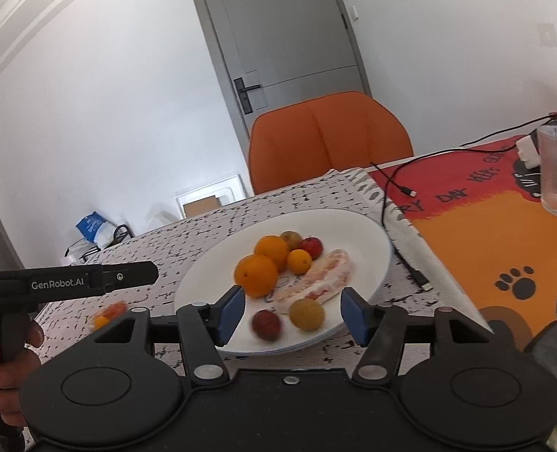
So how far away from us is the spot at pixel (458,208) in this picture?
Around 30.7 centimeters.
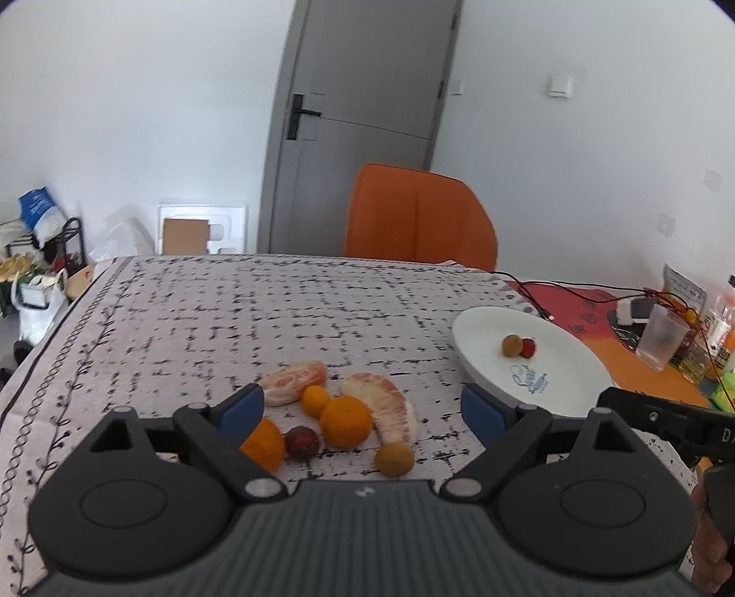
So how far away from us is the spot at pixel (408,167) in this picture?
Around 175.2 centimeters.
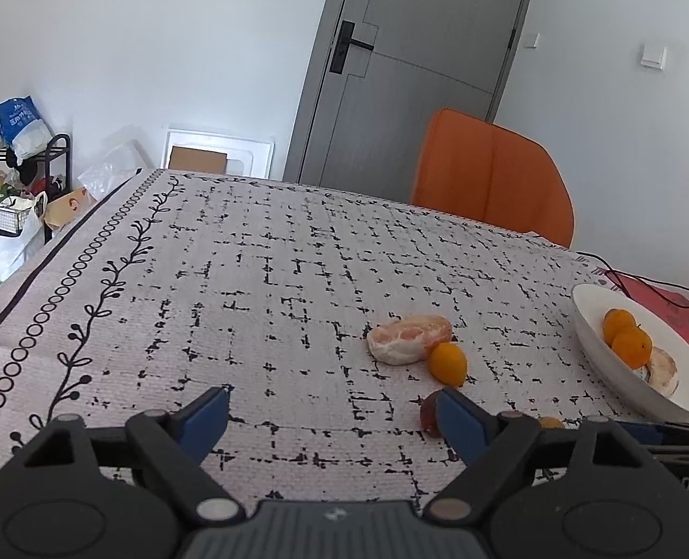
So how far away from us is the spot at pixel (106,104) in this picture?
Around 135.9 centimeters.
